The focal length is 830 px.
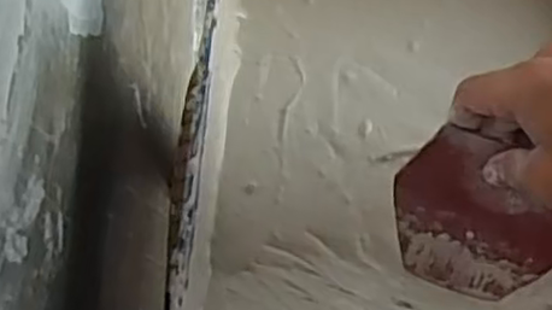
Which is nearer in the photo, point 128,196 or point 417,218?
point 417,218

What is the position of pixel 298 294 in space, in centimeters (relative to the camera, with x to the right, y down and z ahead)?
(1.3, 8.0, 47.6)

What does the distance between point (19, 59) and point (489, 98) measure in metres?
0.219

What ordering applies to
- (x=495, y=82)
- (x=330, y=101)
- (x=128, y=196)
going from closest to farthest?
(x=495, y=82), (x=330, y=101), (x=128, y=196)

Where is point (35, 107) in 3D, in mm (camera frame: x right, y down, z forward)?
(-119, -23, 418)

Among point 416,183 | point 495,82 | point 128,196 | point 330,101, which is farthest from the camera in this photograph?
point 128,196

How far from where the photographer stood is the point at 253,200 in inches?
18.90

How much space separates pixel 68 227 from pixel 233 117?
4.46 inches

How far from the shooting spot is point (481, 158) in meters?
0.427

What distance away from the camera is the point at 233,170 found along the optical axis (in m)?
0.483

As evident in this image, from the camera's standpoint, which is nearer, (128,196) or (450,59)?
(450,59)

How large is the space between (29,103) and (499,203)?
24.4 cm

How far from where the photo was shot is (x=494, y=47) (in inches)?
19.81

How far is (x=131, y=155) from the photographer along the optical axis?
65.1cm

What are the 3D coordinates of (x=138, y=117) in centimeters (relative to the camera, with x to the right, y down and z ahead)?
(-10.9, -3.0, 66.5)

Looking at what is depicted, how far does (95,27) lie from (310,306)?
220 mm

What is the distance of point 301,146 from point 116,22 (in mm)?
178

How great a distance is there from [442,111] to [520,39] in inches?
2.84

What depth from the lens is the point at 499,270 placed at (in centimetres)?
45.8

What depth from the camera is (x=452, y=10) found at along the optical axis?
20.13 inches

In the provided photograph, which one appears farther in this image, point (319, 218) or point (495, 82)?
point (319, 218)

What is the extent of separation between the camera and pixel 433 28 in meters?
0.509

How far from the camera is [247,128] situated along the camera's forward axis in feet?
1.609
